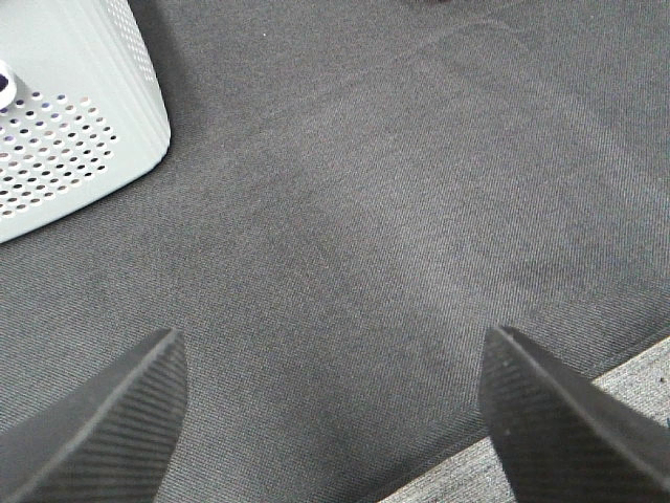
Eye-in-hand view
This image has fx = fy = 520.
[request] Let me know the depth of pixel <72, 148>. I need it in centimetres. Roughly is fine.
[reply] 36
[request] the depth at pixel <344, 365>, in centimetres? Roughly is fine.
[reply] 34
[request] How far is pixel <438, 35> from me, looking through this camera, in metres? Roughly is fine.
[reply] 0.47
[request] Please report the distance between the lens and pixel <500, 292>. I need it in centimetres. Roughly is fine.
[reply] 35
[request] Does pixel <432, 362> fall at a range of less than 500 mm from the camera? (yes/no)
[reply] yes
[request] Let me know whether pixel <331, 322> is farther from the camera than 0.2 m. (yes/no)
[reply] yes
